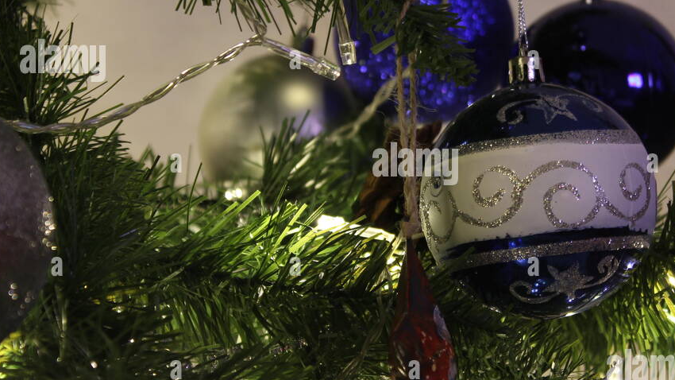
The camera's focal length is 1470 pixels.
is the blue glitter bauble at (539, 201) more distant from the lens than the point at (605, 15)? no
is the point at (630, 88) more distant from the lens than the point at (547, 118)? yes
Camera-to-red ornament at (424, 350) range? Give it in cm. 42.9 cm from the camera.
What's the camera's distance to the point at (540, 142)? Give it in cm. The depth is 44.0 cm.
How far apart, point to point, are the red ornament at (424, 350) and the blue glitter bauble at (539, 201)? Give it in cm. Looks like 5.6 cm.
